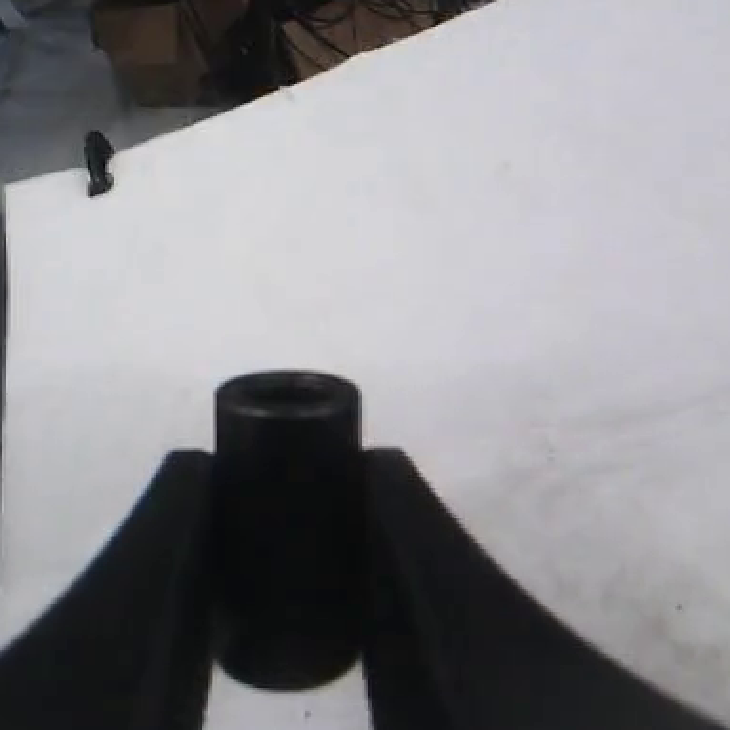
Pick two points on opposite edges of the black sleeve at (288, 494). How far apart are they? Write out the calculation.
Real size ≈ 3.5 cm
Edges: (288, 370), (288, 690)
Apparent size = 690 - 370 = 320 px
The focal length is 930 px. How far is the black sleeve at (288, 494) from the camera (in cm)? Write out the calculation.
Distance = focal length · real size / apparent size = 930 · 3.5 / 320 = 10.2 cm
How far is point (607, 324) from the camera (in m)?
0.49
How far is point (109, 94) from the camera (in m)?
2.44
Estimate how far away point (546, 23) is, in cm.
70.0
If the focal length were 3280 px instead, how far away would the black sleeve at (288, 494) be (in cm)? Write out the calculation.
Distance = focal length · real size / apparent size = 3280 · 3.5 / 320 = 35.9 cm
